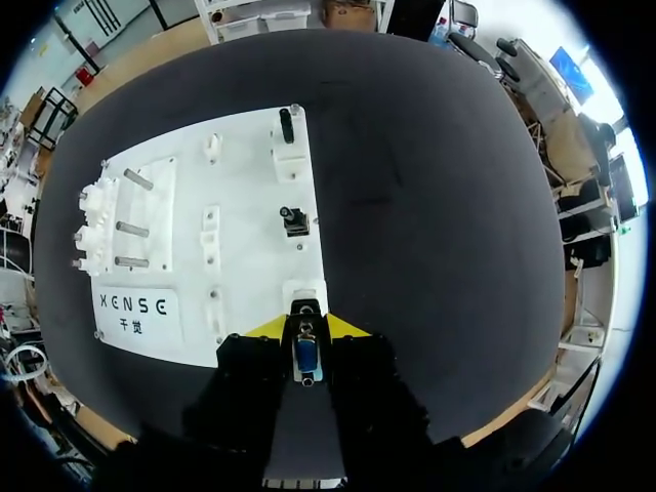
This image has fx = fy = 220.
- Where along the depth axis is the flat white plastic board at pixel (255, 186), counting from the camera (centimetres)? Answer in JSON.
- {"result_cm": 18.3}
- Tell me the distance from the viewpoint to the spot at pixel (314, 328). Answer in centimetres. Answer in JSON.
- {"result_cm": 9.7}
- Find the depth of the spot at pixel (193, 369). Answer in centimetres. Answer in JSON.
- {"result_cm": 16.0}
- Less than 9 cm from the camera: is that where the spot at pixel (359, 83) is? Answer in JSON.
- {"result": false}
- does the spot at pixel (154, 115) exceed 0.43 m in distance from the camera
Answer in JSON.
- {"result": false}
